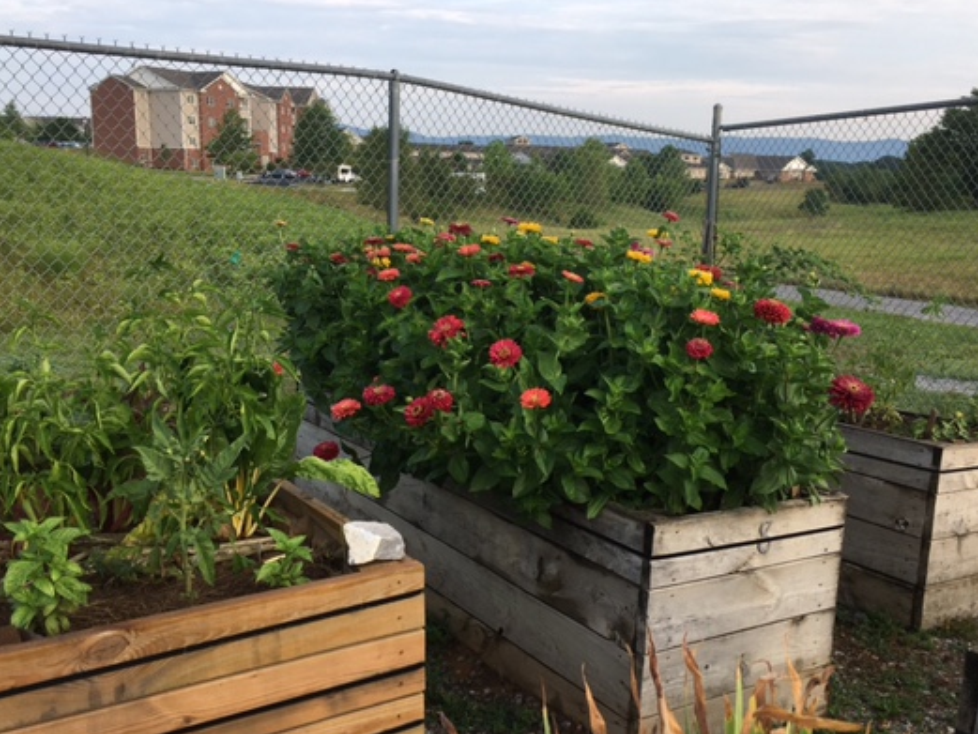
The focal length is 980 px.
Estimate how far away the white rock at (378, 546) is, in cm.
196.3
